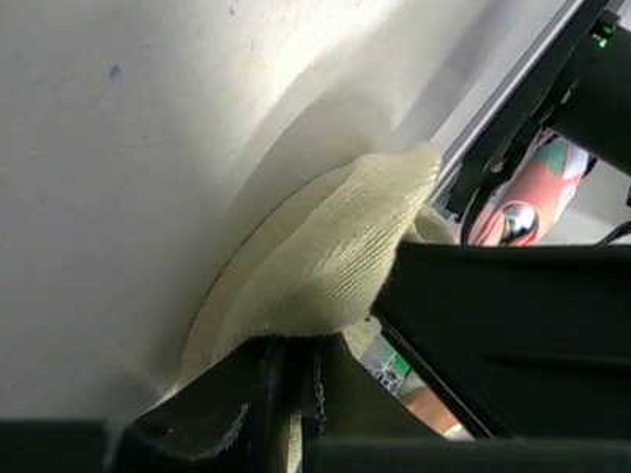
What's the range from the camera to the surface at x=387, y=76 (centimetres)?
13.1 cm

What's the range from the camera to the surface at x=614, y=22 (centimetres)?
30.4 cm

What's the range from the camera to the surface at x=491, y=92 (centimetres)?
25.2 cm

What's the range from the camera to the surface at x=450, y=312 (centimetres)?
14.1 cm

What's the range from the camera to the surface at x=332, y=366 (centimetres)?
10.1 cm

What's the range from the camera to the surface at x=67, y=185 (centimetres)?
6.4 cm

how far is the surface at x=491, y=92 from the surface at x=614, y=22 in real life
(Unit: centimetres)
10.4 cm

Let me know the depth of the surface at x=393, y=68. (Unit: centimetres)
13.1 cm

